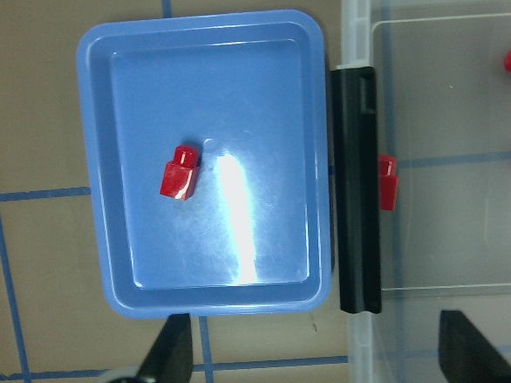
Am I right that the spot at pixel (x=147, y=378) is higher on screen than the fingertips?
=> no
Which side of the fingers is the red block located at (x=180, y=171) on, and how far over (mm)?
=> 123 millimetres to the left
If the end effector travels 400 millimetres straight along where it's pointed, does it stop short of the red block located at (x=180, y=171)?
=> no
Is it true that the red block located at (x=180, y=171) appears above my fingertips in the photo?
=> yes
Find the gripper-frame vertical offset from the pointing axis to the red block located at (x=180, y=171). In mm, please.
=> 30 millimetres up
